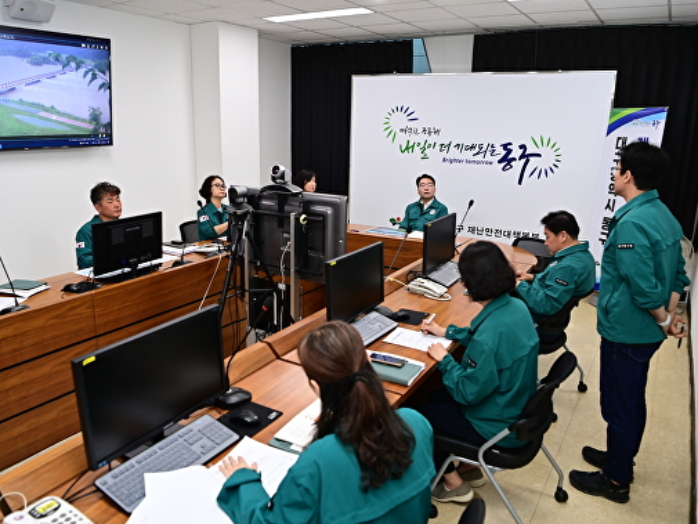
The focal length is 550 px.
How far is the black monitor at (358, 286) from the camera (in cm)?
276.2
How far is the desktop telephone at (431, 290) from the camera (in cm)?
339.8
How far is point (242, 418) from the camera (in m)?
1.90
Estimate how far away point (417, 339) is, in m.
2.68
